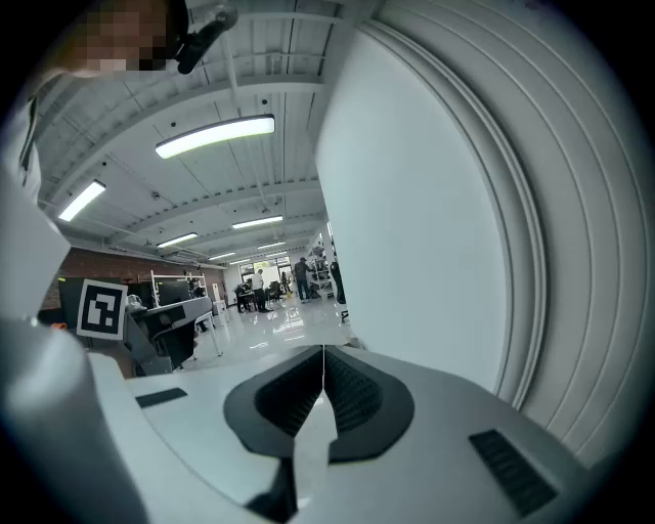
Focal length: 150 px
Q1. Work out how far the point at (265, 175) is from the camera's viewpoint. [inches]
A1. around 101.5in

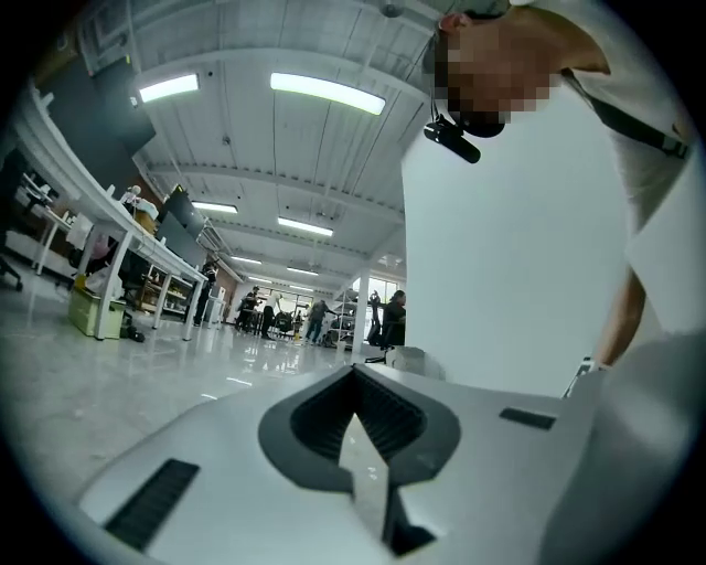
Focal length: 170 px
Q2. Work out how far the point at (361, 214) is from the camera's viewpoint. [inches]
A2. around 145.1in

